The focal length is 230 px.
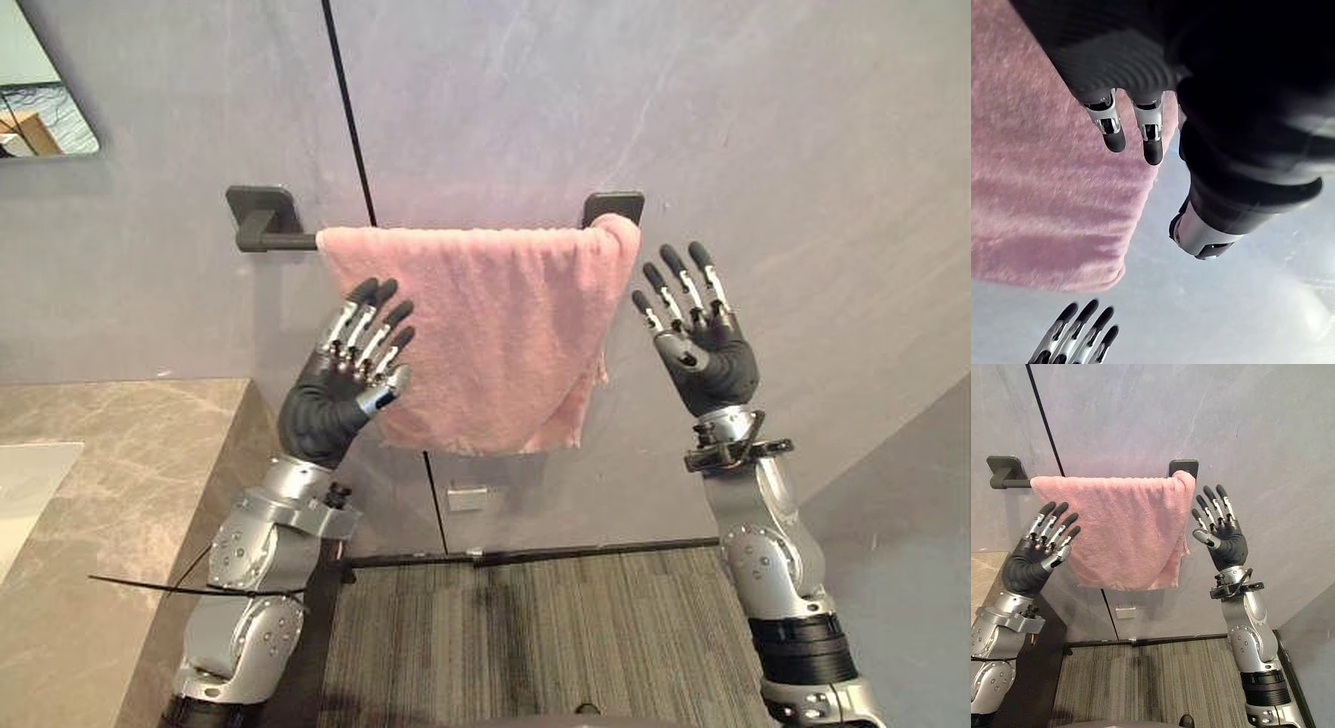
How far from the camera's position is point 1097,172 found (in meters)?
0.219

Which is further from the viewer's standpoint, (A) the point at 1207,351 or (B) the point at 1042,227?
(A) the point at 1207,351

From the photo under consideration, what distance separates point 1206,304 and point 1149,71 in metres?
0.477

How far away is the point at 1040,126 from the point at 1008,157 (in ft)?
0.135

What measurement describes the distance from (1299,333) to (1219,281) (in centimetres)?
40.6

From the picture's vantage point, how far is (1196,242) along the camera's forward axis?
0.295ft

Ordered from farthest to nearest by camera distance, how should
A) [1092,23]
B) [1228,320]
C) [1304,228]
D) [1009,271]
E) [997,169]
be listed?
1. [1228,320]
2. [1304,228]
3. [1009,271]
4. [997,169]
5. [1092,23]

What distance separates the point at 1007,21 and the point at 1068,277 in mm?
244

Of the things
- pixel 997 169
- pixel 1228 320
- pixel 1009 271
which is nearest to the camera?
pixel 997 169

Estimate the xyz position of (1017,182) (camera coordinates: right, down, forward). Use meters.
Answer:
(-0.123, 0.001, 0.227)

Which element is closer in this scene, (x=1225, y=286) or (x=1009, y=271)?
(x=1009, y=271)

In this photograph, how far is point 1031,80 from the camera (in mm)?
189

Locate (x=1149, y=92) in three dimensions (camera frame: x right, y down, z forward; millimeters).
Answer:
(-1, -35, 92)

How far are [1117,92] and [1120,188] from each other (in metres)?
0.087

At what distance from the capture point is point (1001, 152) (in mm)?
215

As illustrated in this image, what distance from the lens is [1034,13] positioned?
64 mm

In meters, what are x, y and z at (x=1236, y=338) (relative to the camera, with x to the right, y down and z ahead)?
(0.208, 0.394, 0.541)

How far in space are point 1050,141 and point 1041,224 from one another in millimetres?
89

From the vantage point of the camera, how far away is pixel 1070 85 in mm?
99

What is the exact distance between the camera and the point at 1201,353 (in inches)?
21.49

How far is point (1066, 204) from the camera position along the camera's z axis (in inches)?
9.23

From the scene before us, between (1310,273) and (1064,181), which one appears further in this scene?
(1310,273)

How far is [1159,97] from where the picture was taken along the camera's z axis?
0.388 ft
